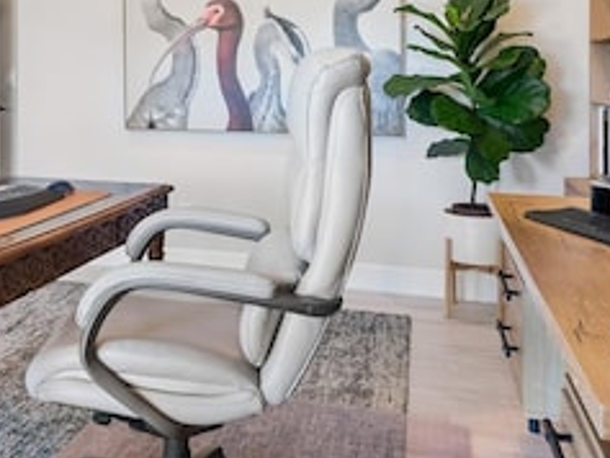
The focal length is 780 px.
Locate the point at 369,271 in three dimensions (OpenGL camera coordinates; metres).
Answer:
(0.31, -0.21, -4.26)

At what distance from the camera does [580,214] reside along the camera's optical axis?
7.02ft

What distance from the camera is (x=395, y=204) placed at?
4.21 m

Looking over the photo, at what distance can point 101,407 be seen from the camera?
154 cm

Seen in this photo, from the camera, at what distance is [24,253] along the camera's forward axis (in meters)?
1.53

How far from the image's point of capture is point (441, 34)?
406 centimetres

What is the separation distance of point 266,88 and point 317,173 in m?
2.71

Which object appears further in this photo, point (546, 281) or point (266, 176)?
point (266, 176)

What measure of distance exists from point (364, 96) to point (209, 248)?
9.93ft

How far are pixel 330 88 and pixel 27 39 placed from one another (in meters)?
3.44

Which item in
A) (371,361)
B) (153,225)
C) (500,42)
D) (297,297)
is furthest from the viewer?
(500,42)

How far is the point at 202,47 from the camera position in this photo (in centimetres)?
419

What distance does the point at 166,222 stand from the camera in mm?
2061

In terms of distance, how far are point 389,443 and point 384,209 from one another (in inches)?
75.2

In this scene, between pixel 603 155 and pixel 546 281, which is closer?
pixel 546 281

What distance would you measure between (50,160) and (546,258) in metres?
3.48

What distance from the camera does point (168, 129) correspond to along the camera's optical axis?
14.2ft

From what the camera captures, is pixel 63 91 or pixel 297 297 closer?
pixel 297 297

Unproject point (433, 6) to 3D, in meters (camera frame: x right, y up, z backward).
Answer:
(0.62, 1.13, -4.03)

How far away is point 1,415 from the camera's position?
246 centimetres

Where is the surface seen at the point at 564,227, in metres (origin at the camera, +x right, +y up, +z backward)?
(0.60, 0.01, -2.02)

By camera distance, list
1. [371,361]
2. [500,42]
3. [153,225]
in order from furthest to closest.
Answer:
[500,42] > [371,361] > [153,225]

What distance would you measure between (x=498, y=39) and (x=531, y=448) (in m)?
2.03
